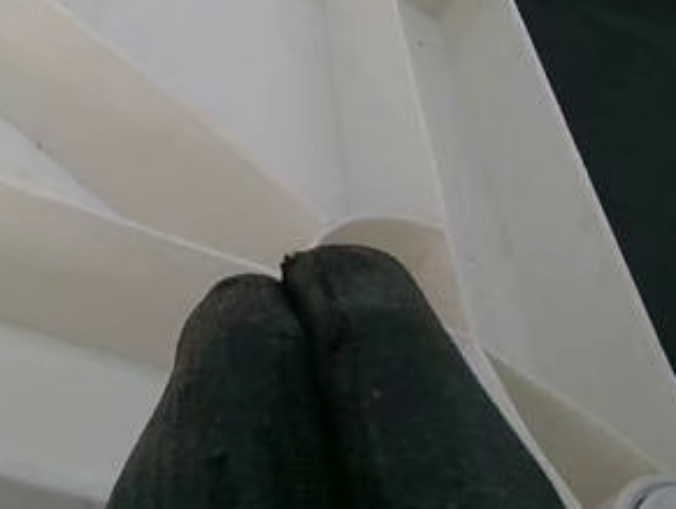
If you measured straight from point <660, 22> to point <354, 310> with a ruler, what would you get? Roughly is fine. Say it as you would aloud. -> twenty-two inches
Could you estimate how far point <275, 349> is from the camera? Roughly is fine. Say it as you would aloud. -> three inches
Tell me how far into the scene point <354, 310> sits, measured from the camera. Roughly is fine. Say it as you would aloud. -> three inches
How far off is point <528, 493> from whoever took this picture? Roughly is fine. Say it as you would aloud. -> three inches
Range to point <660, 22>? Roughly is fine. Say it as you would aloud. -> twenty-three inches
